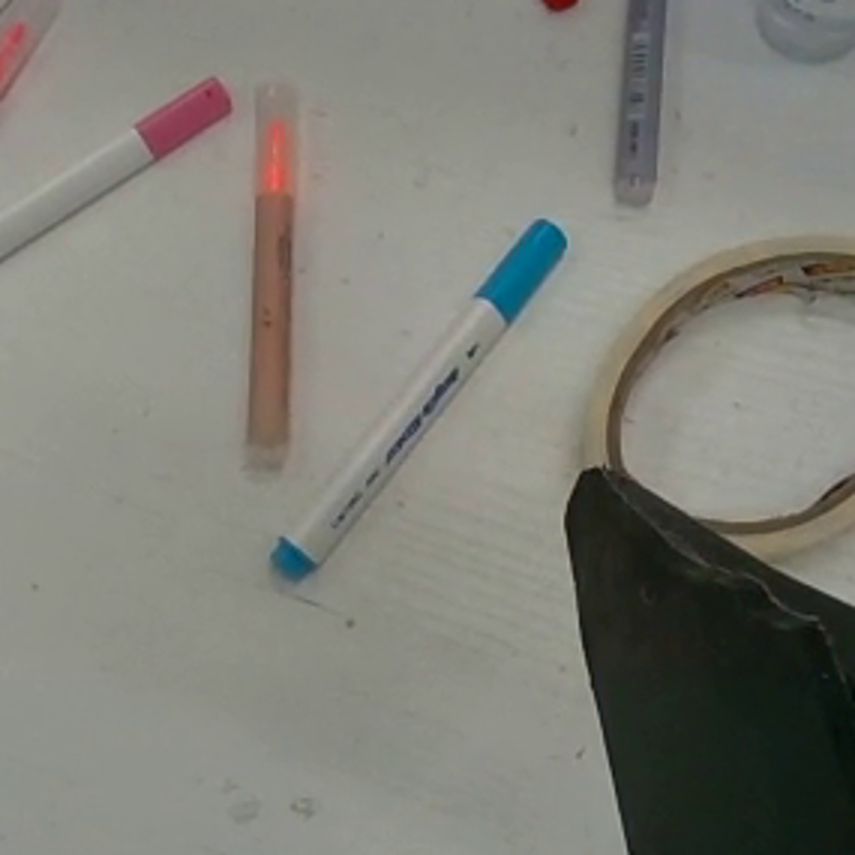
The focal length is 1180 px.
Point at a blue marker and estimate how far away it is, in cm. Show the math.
Pixel: (526, 268)
Edge pixels: (285, 574), (558, 228)
Apparent size = sqrt((558 - 285)**2 + (574 - 228)**2) = 441 px
True size ~ 12.2 cm
Distance from the camera = focal length * true size / apparent size = 1180 * 12.2 / 441 = 32.6 cm
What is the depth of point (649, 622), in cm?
11.8
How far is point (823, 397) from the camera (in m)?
0.313
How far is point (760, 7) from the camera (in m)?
0.345
